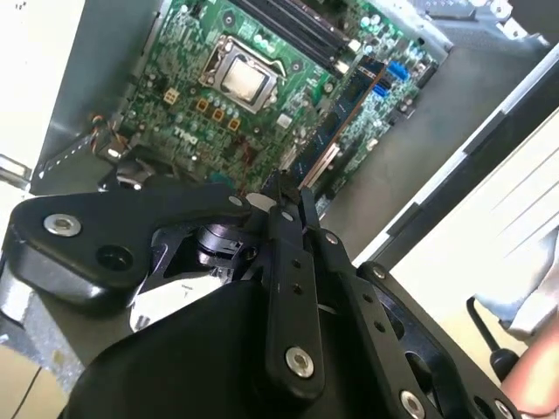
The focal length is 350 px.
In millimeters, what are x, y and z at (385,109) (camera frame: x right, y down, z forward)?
(113, -105, 362)

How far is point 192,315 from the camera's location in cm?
7.0

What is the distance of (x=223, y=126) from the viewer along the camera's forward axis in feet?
1.21

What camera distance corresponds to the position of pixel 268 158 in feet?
1.27

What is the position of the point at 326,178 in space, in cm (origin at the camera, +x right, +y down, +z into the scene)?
(5.5, -3.5, 39.6)

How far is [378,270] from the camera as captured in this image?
0.12 m

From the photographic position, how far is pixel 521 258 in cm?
72.1

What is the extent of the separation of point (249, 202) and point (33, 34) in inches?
7.10

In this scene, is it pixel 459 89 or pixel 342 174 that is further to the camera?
pixel 342 174

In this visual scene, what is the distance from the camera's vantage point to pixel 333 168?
0.39 meters

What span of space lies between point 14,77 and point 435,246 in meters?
0.47

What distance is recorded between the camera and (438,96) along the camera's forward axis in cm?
31.9

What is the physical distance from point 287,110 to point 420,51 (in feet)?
0.46

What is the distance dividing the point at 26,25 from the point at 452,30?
12.31 inches

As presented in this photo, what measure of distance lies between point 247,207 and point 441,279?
472 mm

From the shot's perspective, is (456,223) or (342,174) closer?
(342,174)

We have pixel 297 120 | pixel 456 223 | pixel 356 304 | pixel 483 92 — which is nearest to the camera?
pixel 356 304

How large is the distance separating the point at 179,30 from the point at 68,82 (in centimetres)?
14.2

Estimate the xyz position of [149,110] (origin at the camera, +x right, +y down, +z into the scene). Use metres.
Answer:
(-0.134, -0.103, 0.358)

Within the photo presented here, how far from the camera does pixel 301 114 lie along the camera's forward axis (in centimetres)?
35.9

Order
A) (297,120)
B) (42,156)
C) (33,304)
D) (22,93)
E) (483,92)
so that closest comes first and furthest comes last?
1. (33,304)
2. (22,93)
3. (42,156)
4. (483,92)
5. (297,120)

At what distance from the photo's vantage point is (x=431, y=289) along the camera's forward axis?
1.668 feet

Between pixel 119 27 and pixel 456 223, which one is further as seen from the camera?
pixel 456 223
